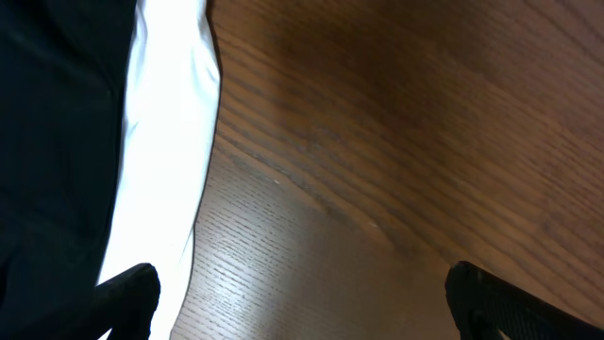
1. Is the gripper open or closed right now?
The gripper is open, with its two fingers well apart.
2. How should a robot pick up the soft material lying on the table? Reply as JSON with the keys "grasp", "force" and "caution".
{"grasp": "pinch a loose edge or fold between the fingers", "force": "gentle but firm enough that it doesn't slip", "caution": "lift slowly and avoid scraping the fingertips on the tabletop"}
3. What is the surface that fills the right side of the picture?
A brown wood-grain tabletop
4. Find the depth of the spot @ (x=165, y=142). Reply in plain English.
The spot @ (x=165, y=142) appears at a camera distance of 8.4 in.
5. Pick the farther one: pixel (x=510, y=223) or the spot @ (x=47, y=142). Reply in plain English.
Comparing how far pixel (x=510, y=223) and the spot @ (x=47, y=142) are from the camera, the farther is pixel (x=510, y=223).
